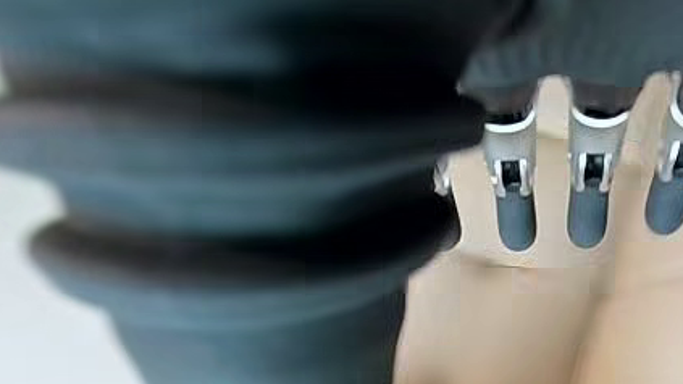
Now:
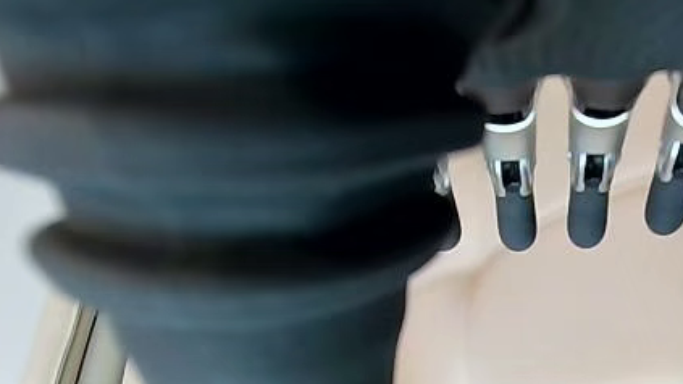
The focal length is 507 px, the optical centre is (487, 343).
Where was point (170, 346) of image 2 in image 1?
on the gripper
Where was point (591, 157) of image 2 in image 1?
on the gripper
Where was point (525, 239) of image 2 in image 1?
on the gripper
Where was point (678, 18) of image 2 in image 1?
on the gripper
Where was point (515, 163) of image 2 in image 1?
on the gripper
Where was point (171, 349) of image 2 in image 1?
on the gripper
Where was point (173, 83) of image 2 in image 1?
on the gripper
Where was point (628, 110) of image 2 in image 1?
on the gripper
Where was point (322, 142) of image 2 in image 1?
on the gripper
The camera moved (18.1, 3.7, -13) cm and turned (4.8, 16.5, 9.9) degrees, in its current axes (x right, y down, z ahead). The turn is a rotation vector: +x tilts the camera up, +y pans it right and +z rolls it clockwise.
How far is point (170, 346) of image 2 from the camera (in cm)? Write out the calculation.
In image 1: it moves with the camera, so can't triangulate
Estimated depth ≈ 5.7 cm
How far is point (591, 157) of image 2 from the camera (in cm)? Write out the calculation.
In image 1: it moves with the camera, so can't triangulate
Estimated depth ≈ 14.2 cm
